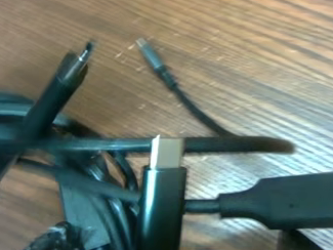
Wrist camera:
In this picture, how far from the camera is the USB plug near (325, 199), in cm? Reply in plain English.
The distance from the camera to the USB plug near (325, 199) comes out to 8.7 centimeters.
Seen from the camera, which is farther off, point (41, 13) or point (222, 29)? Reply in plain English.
Of the two, point (41, 13) and point (222, 29), the farther is point (41, 13).
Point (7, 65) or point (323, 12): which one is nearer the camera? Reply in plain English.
From the camera's viewpoint, the closer of point (7, 65) and point (323, 12) is point (323, 12).
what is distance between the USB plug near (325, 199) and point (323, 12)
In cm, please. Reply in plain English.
The distance of the USB plug near (325, 199) from point (323, 12) is about 17.4 centimeters.
